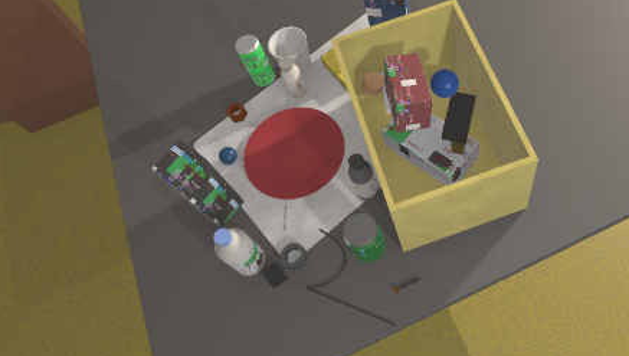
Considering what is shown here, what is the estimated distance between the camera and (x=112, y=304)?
2.119m

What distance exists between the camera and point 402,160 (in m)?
1.198

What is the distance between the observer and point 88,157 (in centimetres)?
241.3

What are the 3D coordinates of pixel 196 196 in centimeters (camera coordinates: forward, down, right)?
(111.4, 3.2, -21.4)

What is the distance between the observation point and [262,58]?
1288 millimetres

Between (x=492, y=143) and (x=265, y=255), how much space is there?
518mm

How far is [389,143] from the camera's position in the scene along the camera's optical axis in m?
1.191

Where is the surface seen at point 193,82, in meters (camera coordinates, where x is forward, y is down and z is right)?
(1.423, -0.233, -0.287)

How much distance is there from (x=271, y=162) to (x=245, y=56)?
0.236m

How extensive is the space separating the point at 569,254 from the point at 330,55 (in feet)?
3.513

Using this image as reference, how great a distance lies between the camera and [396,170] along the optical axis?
119.2cm

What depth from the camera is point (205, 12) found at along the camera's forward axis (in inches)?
59.66

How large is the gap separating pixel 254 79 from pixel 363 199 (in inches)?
15.84

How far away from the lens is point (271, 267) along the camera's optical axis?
1144 millimetres
